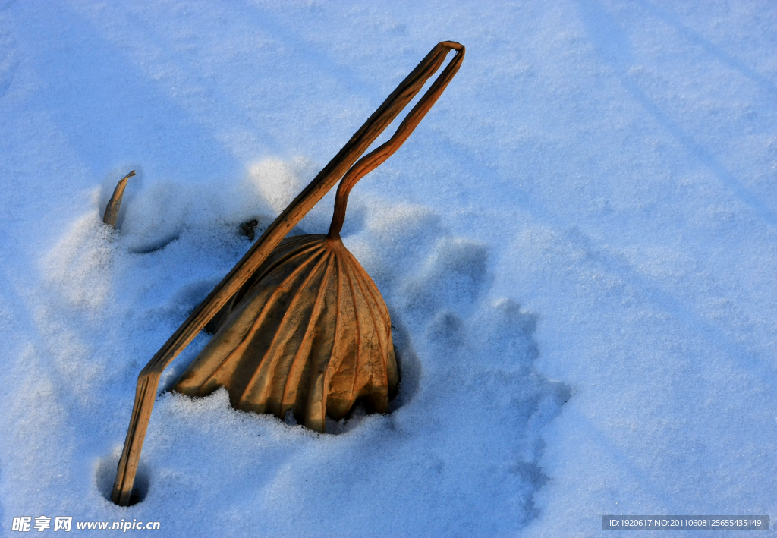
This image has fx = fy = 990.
How wide do my fingers need to spread to hold the small dried twig? -> 1.1 cm.
Tell me how long the dry plant fragment in snow at 297,303 is, end to end. -> 47.5 cm.
which is bigger between the long curved stem at 266,246 and the small dried twig -> The long curved stem.
Of the long curved stem at 266,246 and the small dried twig, which one is farther from the camera? -> The small dried twig.
